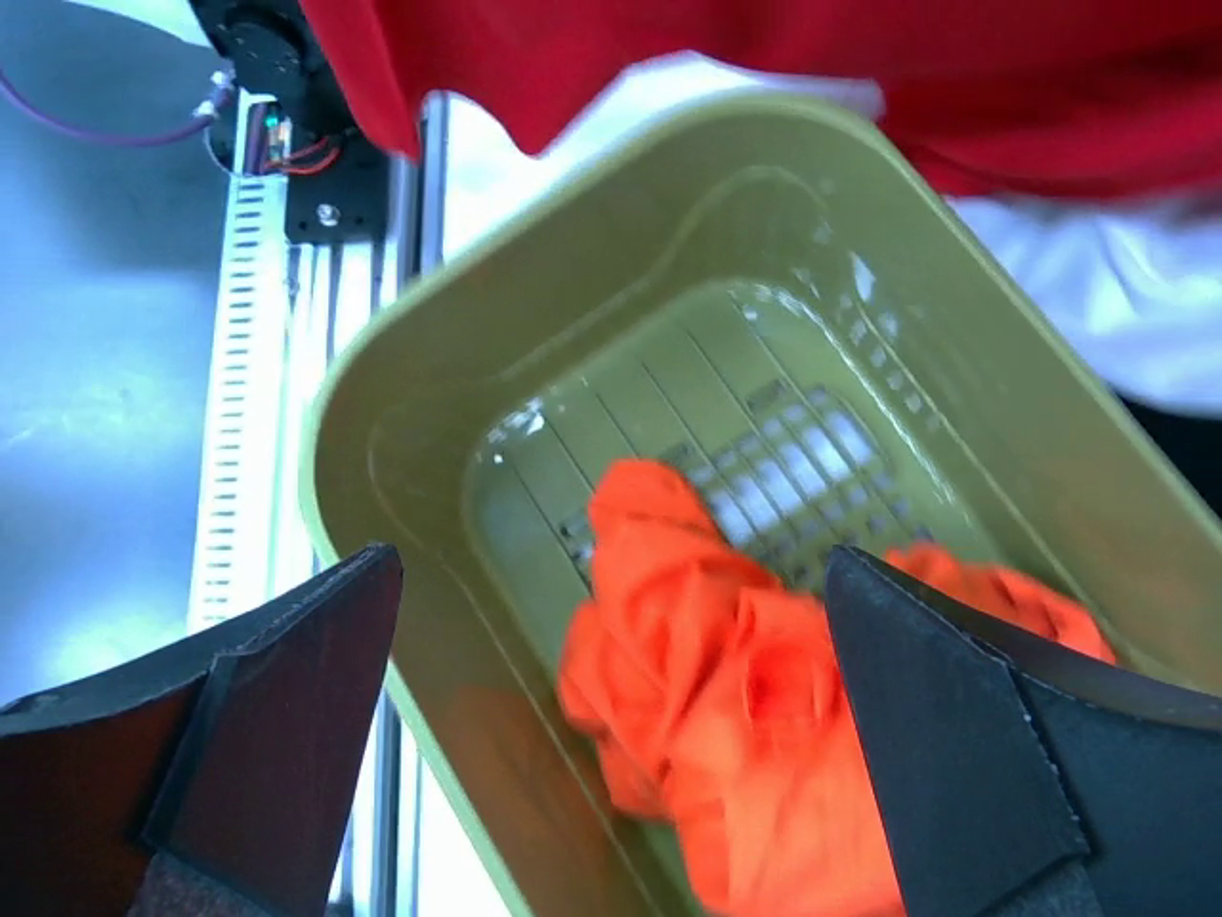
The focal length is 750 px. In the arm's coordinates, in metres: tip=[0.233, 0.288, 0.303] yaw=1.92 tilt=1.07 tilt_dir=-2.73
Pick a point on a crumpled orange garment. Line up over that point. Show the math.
Crumpled orange garment: pixel (745, 707)
Going straight down, the gripper lands at: (668, 592)
Gap right in the image ~ 0.033 m
Gap up in the image ~ -0.048 m
Image right, in the arm's axes = (cos(yaw), sin(yaw)) = (cos(1.92), sin(1.92)) = (-0.342, 0.940)
Image up, in the arm's axes = (-sin(yaw), cos(yaw)) = (-0.940, -0.342)
Move = gap right * image right + gap up * image up = 0.033 * (-0.342, 0.940) + (-0.048) * (-0.940, -0.342) = (0.034, 0.047) m
Target = tip + move = (0.233, 0.288) + (0.034, 0.047) = (0.267, 0.335) m
Distance to move = sqrt(0.034**2 + 0.047**2) = 0.058 m
Already lined up (within 0.02 m)? 0.058 >= 0.02, so no
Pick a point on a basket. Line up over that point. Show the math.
Basket: pixel (554, 239)
Going straight down, the gripper lands at: (668, 592)
Gap right in the image ~ -0.042 m
Gap up in the image ~ 0.148 m
Image right, in the arm's axes = (cos(yaw), sin(yaw)) = (cos(1.92), sin(1.92)) = (-0.342, 0.940)
Image up, in the arm's axes = (-sin(yaw), cos(yaw)) = (-0.940, -0.342)
Move = gap right * image right + gap up * image up = -0.042 * (-0.342, 0.940) + 0.148 * (-0.940, -0.342) = (-0.125, -0.090) m
Target = tip + move = (0.233, 0.288) + (-0.125, -0.090) = (0.108, 0.198) m
Distance to move = sqrt((-0.125)**2 + (-0.090)**2) = 0.154 m
Already lined up (within 0.02 m)? 0.154 >= 0.02, so no
